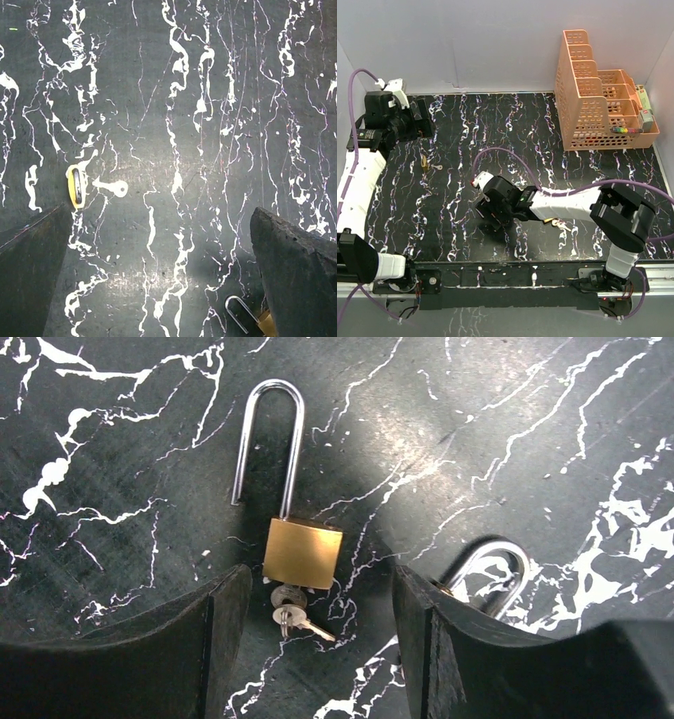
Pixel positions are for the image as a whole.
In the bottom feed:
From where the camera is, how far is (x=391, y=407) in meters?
0.139

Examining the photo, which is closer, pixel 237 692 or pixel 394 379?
pixel 394 379

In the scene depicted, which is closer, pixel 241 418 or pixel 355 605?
pixel 241 418

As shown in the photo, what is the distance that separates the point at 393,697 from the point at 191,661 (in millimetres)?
123

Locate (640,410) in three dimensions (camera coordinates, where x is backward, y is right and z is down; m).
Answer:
(-0.141, 0.125, -0.050)

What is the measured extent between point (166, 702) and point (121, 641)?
1.8cm

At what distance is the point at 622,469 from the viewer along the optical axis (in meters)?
0.147

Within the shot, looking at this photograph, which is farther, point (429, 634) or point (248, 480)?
point (248, 480)

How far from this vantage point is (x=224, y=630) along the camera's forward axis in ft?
0.367

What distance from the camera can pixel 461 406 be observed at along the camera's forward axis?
0.458 ft

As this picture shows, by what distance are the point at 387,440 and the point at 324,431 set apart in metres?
0.026

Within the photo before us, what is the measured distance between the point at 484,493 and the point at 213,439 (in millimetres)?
117

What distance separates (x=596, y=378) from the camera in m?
0.138

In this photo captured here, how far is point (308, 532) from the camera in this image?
0.140 m

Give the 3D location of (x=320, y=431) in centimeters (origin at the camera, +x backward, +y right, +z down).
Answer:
(-14.2, -0.7, -4.1)

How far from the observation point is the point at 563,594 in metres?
0.162

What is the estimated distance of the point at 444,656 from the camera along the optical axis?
0.248 feet
